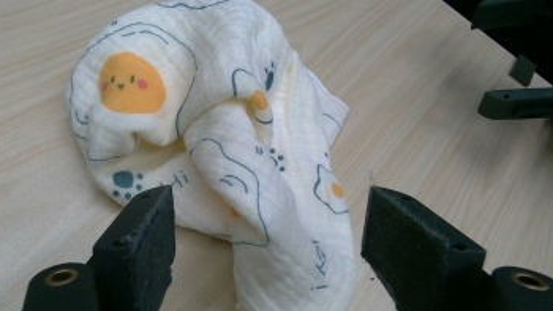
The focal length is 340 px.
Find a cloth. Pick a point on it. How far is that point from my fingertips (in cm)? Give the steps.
Where the fingertips would meet: at (269, 212), depth ≈ 11.4 cm
Cloth: at (206, 116), depth ≈ 15.0 cm
Forward = object depth - fingertip depth = 15.0 - 11.4 = 3.6 cm
Right of the fingertips ≈ -2.5 cm
Down from the fingertips ≈ -4.0 cm
Straight-line distance = sqrt(forward^2 + right^2 + down^2) = sqrt(3.6^2 + (-2.5)^2 + (-4.0)^2) = 5.9 cm
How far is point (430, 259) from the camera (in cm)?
7.3
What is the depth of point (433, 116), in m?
0.269
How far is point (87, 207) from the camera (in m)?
0.158
